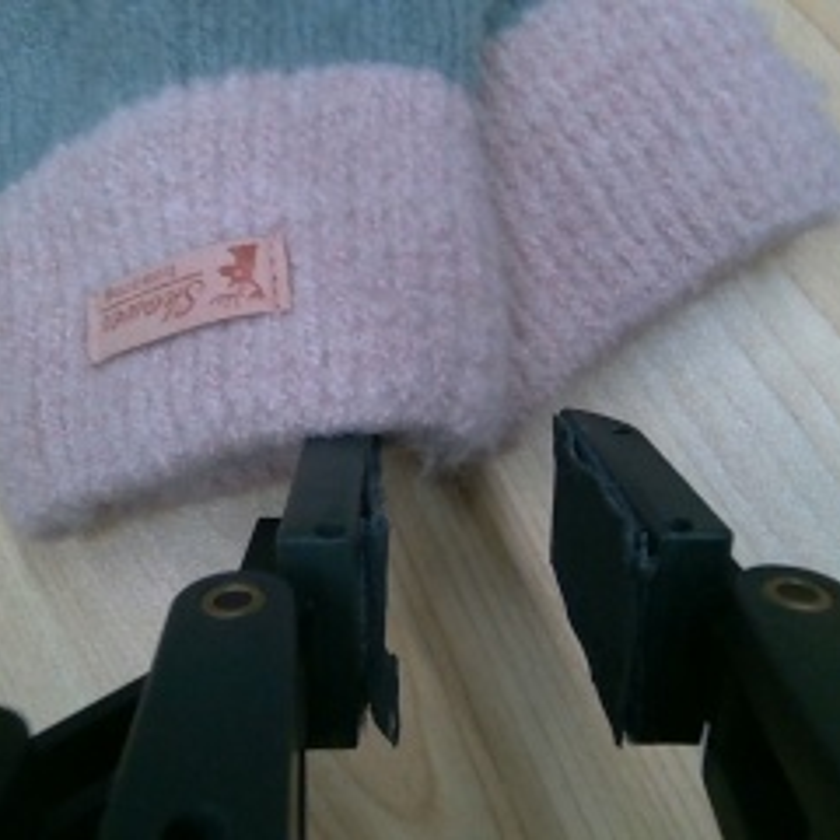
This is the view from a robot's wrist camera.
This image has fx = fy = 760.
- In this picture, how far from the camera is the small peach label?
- I'd estimate 11.2 centimetres.
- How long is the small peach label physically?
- About 3.2 centimetres.
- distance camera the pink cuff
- The camera is 11.0 centimetres from the pink cuff.
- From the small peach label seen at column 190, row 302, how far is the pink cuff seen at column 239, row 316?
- Roughly 0.8 centimetres in a straight line.
